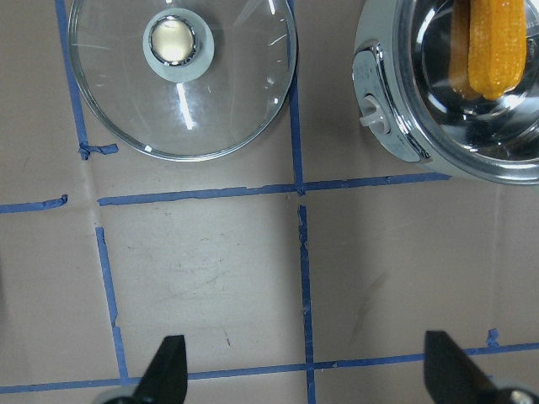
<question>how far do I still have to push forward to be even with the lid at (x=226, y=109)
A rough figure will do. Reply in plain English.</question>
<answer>The forward distance from the fingertips along the tool axis to the lid at (x=226, y=109) is 29 centimetres.</answer>
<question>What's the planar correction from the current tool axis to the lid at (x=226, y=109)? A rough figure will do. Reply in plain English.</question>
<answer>The alignment correction needed for the lid at (x=226, y=109) in the gripper's own frame is 6 centimetres to the left and 13 centimetres up.</answer>
